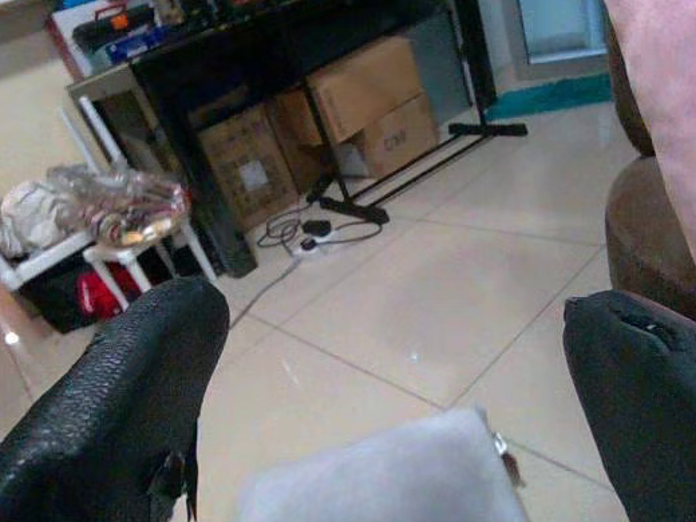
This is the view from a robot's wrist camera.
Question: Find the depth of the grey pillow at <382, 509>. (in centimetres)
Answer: around 66.8 cm

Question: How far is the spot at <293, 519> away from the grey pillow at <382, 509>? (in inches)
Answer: around 4.9 in

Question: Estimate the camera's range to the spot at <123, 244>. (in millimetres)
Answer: around 1476 mm

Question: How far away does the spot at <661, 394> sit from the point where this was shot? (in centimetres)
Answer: around 7.4 cm

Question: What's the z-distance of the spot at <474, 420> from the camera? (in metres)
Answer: around 0.769 m

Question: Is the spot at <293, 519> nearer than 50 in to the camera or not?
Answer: yes

